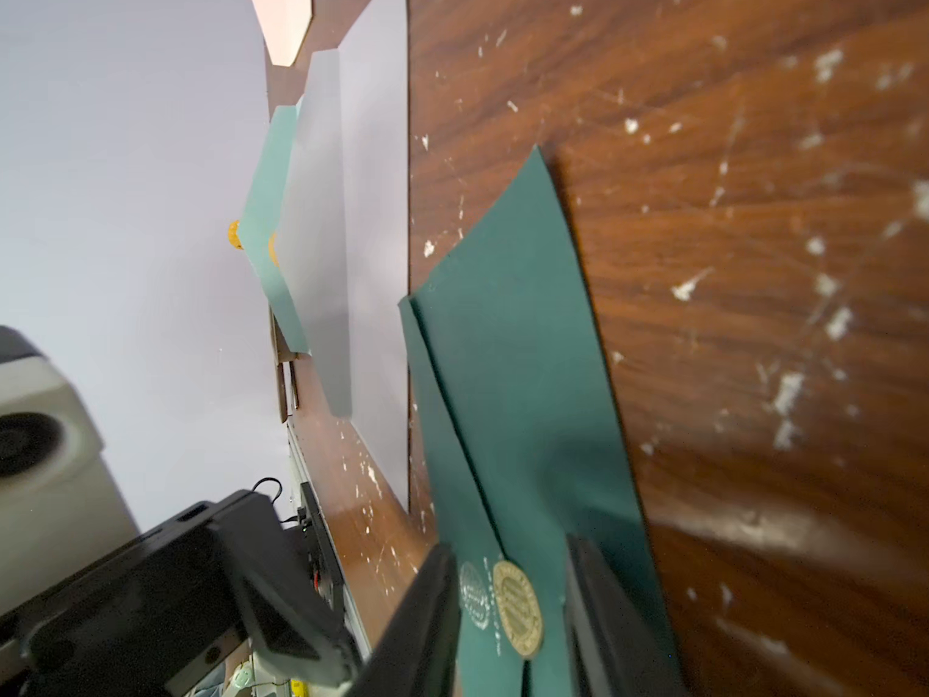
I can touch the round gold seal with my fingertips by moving 7 mm right, 42 mm down and 14 mm forward.
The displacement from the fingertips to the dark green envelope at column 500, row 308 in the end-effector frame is 1 mm right, 38 mm up and 51 mm forward.
